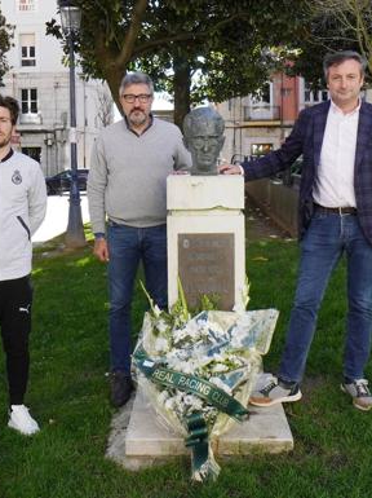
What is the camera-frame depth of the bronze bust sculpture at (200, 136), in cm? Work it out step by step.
Edges: (204, 106), (204, 175)
Actual size parallel to the image plane ≈ 40.0 cm
Apparent size = 175 − 106 = 69 px
Focal length ≈ 750 px
Distance = focal length × actual size / apparent size = 750 × 40.0 / 69 = 434.8 cm
